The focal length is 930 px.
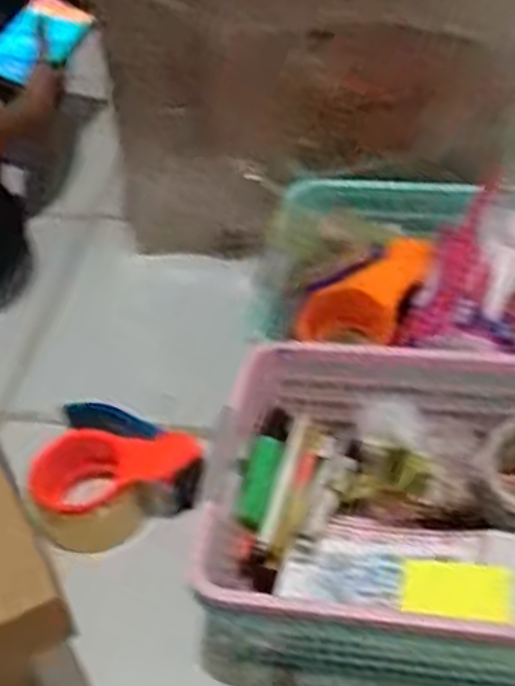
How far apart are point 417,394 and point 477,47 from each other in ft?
1.121

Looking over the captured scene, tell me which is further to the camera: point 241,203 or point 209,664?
point 241,203

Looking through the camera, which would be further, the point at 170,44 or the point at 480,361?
the point at 170,44

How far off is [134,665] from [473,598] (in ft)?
0.841

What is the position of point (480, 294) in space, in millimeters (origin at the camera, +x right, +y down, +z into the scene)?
(182, -38, 776)

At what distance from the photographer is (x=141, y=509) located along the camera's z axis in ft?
2.445

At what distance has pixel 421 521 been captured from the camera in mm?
721

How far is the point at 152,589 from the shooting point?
71.3 centimetres

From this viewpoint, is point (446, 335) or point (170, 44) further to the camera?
point (170, 44)

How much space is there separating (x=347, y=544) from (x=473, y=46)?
48.0cm

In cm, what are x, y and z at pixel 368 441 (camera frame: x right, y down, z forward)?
(8.6, 7.6, 71.5)

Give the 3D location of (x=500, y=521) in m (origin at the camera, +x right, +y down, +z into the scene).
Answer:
(0.185, 0.136, 0.702)

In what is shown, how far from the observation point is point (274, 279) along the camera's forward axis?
35.50 inches

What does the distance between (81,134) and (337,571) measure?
686 millimetres

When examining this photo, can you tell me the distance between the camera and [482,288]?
0.776 metres

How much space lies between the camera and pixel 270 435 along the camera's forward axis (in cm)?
76.2

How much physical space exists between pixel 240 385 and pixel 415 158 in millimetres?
347

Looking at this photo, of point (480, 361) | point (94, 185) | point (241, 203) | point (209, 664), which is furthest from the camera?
point (94, 185)

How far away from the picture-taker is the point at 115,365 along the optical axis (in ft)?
3.142

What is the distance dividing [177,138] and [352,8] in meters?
0.198

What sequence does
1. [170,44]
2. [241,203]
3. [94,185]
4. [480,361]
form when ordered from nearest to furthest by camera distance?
[480,361] < [170,44] < [241,203] < [94,185]

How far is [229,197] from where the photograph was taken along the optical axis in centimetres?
96.7

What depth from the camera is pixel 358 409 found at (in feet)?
2.507
